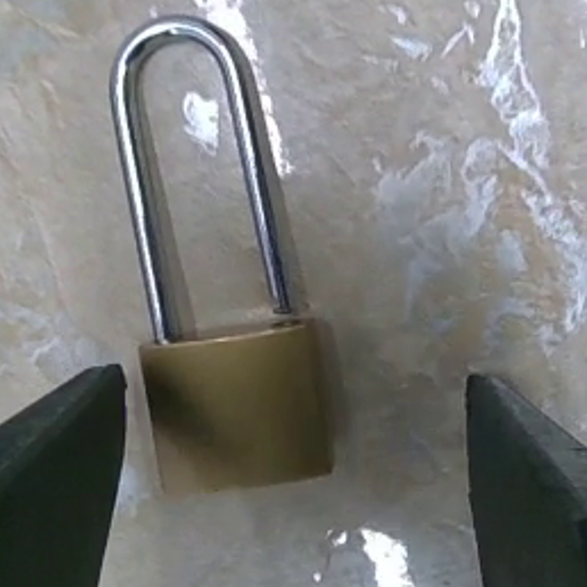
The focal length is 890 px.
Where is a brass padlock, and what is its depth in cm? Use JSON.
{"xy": [233, 397], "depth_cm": 14.6}
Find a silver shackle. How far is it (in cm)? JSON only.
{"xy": [178, 28], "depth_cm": 15.1}
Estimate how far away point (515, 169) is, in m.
0.15
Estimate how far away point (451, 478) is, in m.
0.16
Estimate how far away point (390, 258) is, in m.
0.15
